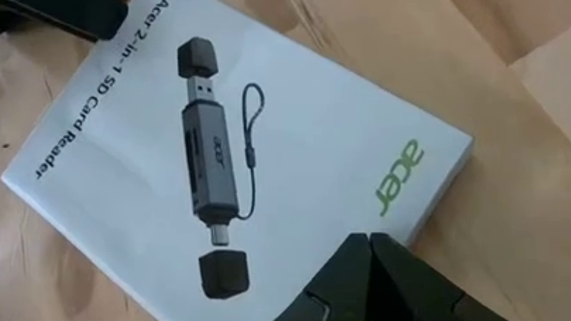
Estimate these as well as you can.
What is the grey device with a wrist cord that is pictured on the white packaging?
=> An SD card reader
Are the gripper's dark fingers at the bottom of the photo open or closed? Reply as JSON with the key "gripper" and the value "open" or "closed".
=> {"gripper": "closed"}
What's the depth to the logo near (398, 179) (metres)? Reply in plain English.
=> Estimated at 0.103 m.
How far back from the lens is point (144, 116) (metres)? Reply in plain English.
=> It's 0.139 m away.
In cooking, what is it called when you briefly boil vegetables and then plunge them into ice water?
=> Blanching
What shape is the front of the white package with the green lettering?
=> The front of the package is rectangular.
